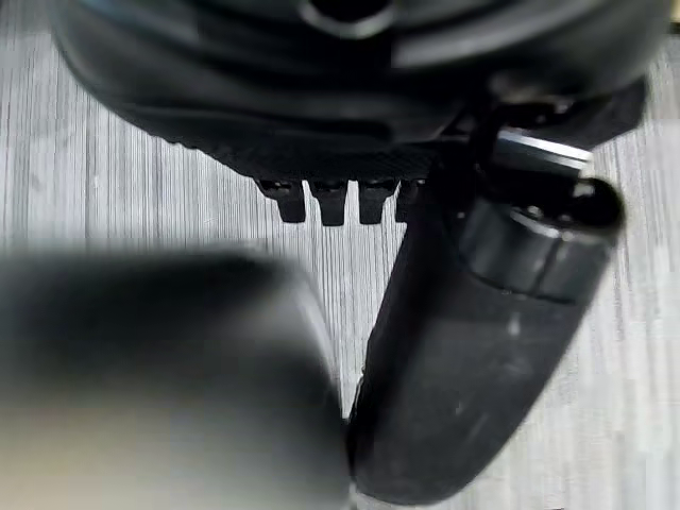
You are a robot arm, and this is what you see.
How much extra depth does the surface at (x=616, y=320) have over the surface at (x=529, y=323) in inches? approx. 24.4 inches
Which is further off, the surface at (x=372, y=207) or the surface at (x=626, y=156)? the surface at (x=626, y=156)
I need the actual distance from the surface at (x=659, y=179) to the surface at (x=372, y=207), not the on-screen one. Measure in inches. approx. 34.3 inches
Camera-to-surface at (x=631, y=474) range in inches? approx. 25.1 inches
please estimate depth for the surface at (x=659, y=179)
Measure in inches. approx. 27.5 inches
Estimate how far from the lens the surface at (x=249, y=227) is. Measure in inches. approx. 24.7 inches
